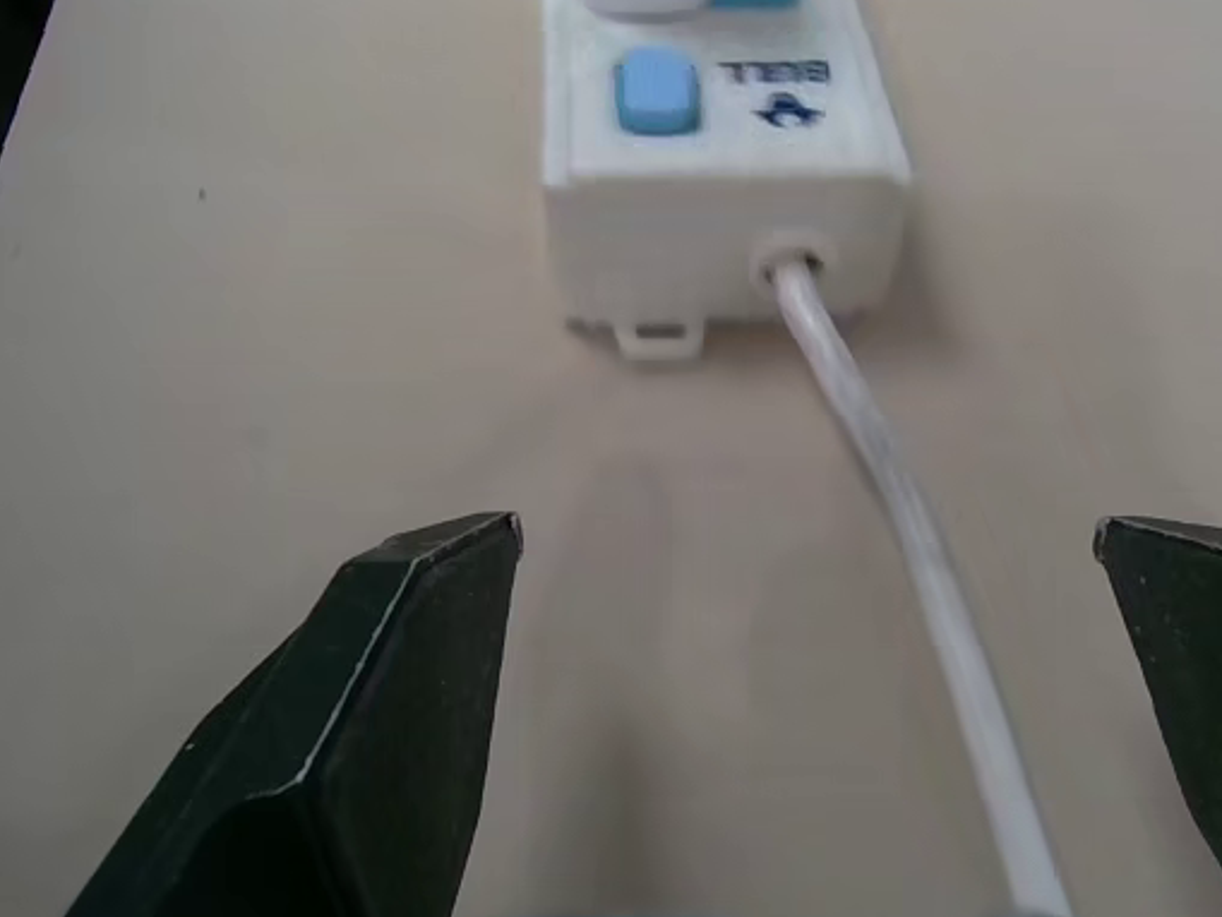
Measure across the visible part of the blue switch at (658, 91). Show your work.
True size ≈ 1.3 cm
Edge pixels: (615, 91), (699, 91)
Size in the image = 699 - 615 = 84 px
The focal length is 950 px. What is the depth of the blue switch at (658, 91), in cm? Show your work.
Distance from the camera = focal length · true size / size in the image = 950 · 1.3 / 84 = 14.7 cm
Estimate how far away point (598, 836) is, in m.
0.111
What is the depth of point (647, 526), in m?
0.139
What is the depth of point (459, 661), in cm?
8.1
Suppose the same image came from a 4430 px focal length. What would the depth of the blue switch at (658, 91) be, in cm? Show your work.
Distance from the camera = focal length · true size / size in the image = 4430 · 1.3 / 84 = 68.6 cm
